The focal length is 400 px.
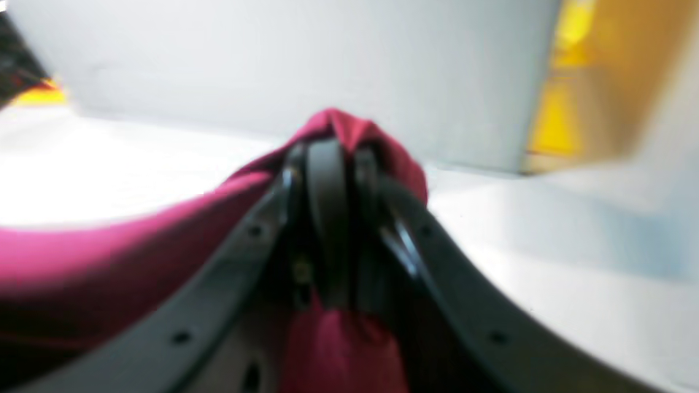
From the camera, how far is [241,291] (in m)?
0.07

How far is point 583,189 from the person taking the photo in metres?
0.52

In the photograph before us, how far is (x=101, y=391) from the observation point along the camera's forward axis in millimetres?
48

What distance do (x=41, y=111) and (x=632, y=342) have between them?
39.60 inches

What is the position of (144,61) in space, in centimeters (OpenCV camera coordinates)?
(-31.1, -20.4, 60.2)

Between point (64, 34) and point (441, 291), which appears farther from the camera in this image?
point (64, 34)

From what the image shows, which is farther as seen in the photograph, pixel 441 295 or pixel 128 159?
pixel 128 159

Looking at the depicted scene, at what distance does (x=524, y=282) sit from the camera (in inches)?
16.40

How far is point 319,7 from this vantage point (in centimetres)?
45.4

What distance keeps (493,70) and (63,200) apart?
1.982 feet

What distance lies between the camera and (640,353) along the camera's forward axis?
1.156 feet

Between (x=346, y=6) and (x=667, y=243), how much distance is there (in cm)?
43.4

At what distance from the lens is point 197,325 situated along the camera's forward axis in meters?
0.06

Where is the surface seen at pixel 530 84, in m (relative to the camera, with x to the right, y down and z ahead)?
(0.198, -0.123, 0.440)

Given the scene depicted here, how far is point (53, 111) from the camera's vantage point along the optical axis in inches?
30.59

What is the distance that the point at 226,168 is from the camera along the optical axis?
1.991ft

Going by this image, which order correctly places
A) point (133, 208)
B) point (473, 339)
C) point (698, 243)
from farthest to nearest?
point (133, 208)
point (698, 243)
point (473, 339)

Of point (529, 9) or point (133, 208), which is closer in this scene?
point (529, 9)

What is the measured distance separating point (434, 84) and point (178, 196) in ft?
1.24

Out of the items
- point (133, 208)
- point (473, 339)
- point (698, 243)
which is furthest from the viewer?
point (133, 208)

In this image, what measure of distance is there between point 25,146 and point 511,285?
79.6 centimetres

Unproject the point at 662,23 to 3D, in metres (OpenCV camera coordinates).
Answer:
(0.377, -0.209, 0.484)

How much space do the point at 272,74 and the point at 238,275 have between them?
506mm
